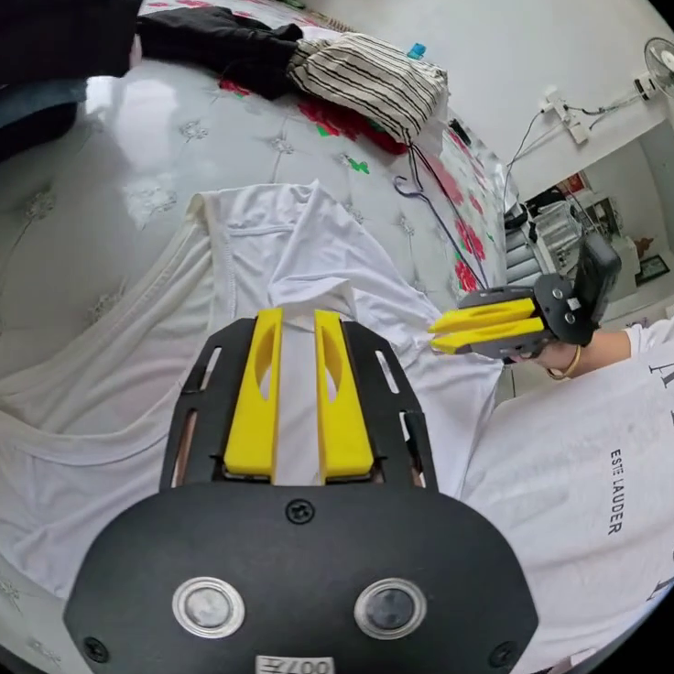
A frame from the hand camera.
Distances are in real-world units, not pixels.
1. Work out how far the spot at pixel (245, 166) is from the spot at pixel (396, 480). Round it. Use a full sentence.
Going straight from the spot at pixel (245, 166) to the spot at pixel (396, 480) covers 31 centimetres.
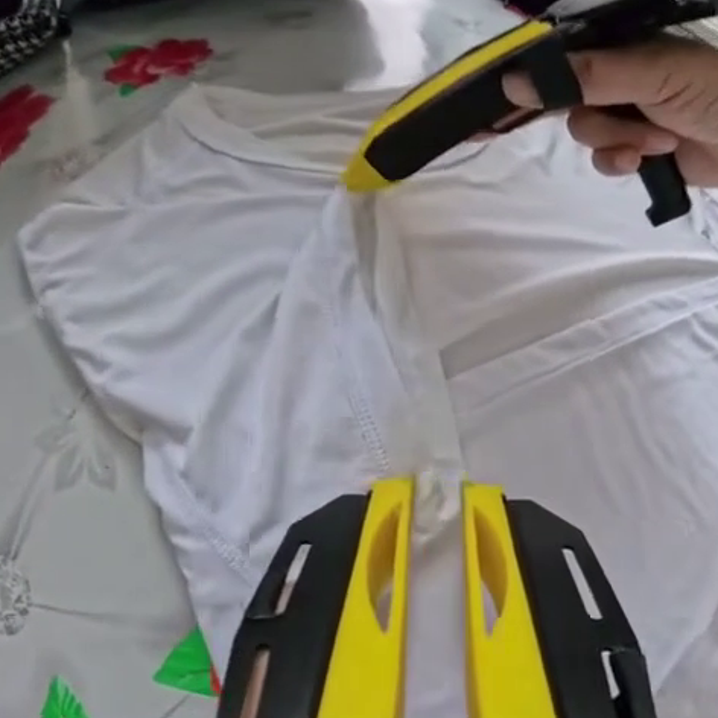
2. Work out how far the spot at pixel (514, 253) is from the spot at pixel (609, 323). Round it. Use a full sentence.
Going straight from the spot at pixel (514, 253) to the spot at pixel (609, 323) covers 7 centimetres.
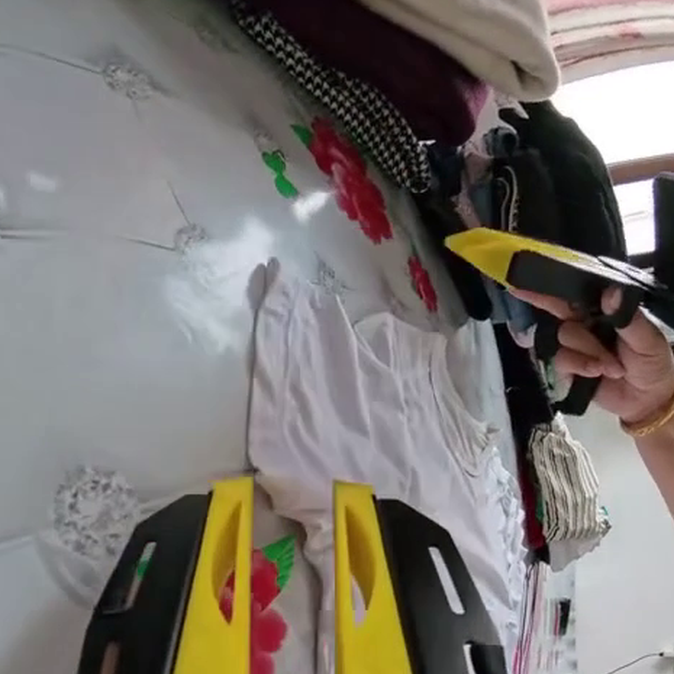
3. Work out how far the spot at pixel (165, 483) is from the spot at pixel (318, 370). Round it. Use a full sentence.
Going straight from the spot at pixel (165, 483) to the spot at pixel (318, 370) covers 13 centimetres.
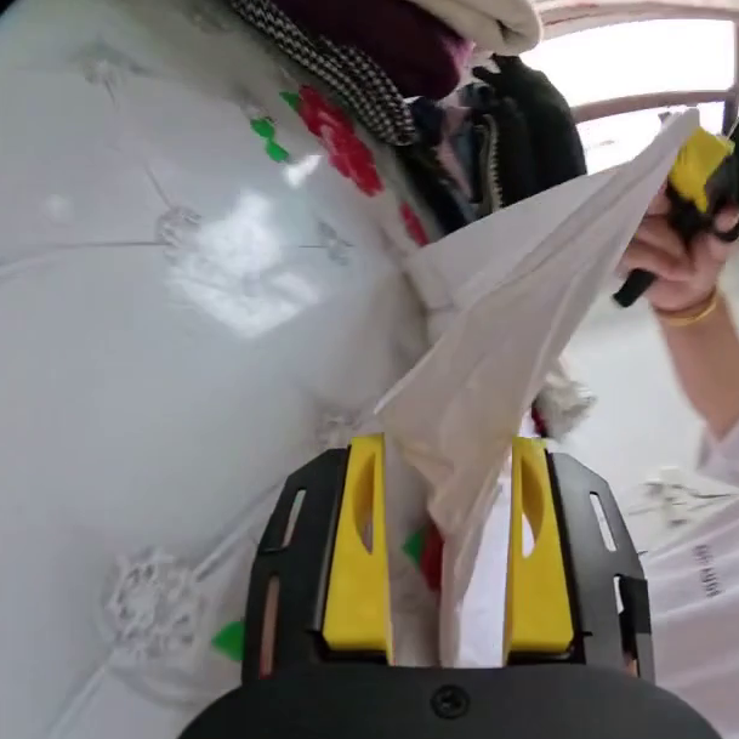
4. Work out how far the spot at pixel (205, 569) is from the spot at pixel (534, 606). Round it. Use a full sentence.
Going straight from the spot at pixel (205, 569) to the spot at pixel (534, 606) covers 10 centimetres.
